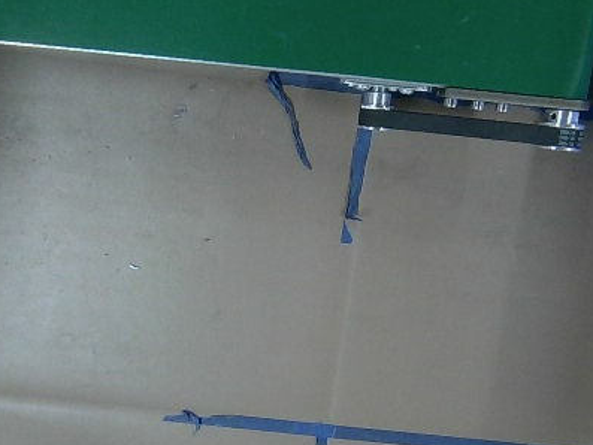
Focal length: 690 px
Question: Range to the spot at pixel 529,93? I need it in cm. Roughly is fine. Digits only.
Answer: 37

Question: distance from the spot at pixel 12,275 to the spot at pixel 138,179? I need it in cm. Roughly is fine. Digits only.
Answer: 11

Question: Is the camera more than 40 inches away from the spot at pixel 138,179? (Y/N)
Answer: N.

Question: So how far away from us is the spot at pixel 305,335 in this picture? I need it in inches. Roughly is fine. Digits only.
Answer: 19

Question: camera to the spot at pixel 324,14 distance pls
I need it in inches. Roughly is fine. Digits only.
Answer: 14

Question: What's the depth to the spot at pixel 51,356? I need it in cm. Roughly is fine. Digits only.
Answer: 48

